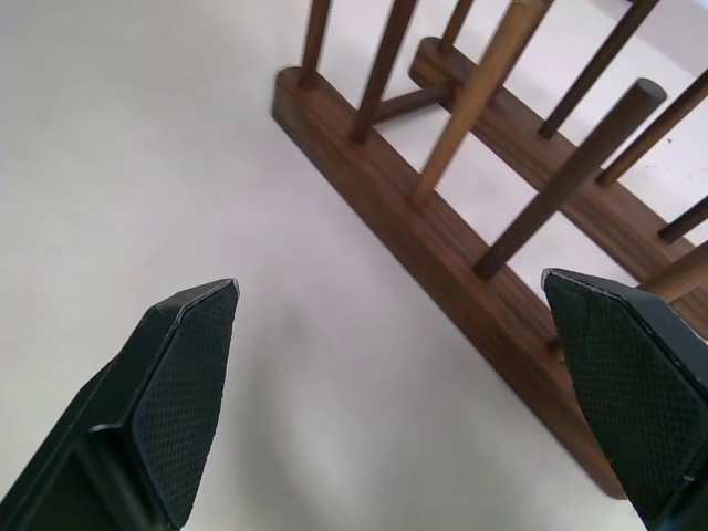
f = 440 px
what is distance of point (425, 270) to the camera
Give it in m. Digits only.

0.165

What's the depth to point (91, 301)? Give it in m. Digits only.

0.136

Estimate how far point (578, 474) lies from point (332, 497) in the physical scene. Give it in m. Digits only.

0.085

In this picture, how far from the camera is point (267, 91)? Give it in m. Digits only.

0.215

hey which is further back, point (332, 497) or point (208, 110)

point (208, 110)

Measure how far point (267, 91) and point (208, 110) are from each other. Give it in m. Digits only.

0.033

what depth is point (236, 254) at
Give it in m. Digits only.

0.159

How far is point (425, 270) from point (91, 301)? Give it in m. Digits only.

0.114

